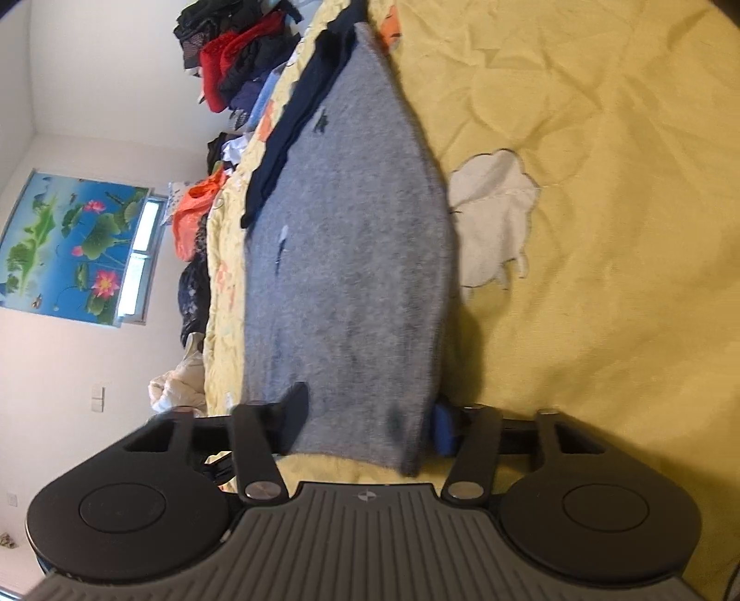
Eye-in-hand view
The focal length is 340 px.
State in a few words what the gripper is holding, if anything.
Nothing, the jaws are open
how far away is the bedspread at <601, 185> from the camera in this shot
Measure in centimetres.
8.6 cm.
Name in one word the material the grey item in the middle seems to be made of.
Fabric
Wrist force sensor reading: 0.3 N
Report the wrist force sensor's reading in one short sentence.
The wrist force sensor reads 0.3 N.
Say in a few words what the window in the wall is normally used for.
Letting in light and air
